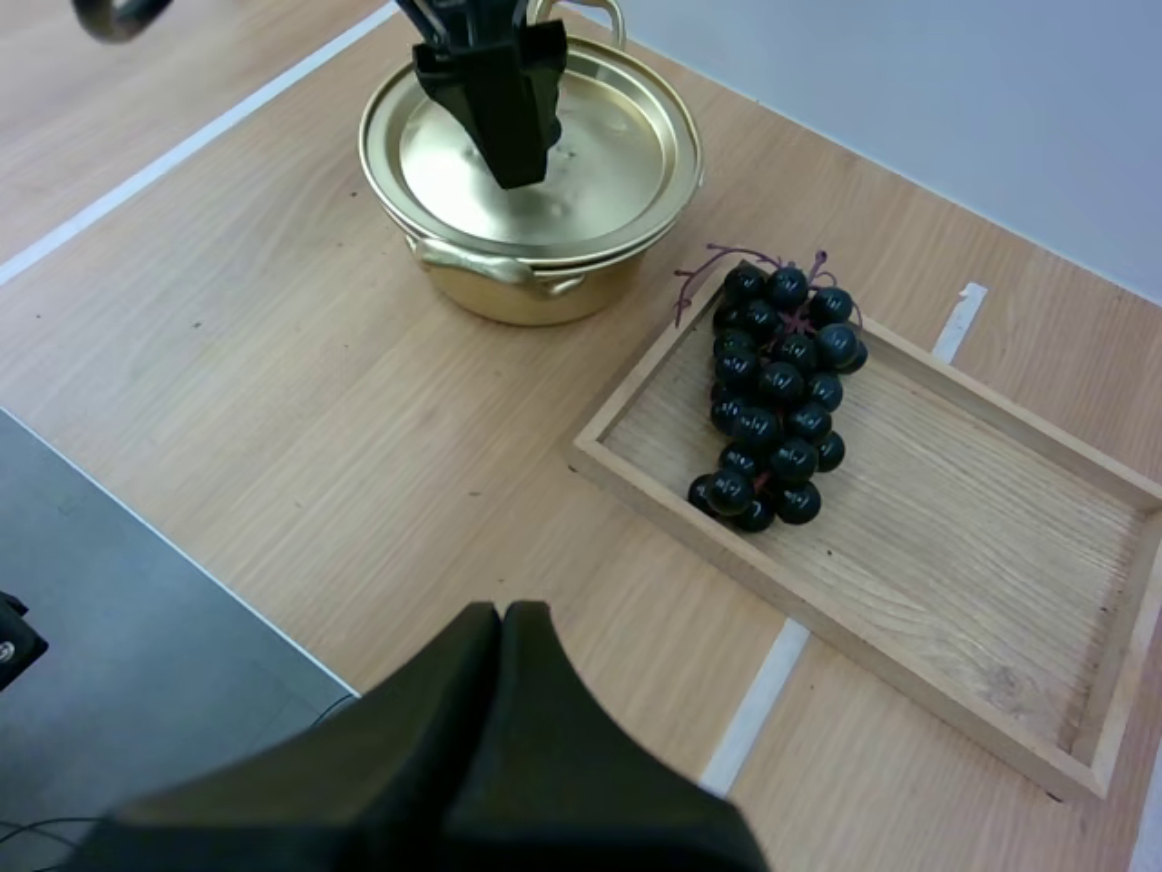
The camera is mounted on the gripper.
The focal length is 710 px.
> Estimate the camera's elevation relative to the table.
319mm
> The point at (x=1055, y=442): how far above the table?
22mm
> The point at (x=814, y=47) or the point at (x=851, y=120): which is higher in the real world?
The point at (x=814, y=47)
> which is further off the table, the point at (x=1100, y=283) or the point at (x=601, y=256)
The point at (x=601, y=256)
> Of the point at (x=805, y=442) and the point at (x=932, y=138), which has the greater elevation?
The point at (x=805, y=442)
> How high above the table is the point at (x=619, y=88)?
68mm
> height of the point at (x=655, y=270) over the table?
0mm
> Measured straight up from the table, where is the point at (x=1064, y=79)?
93mm
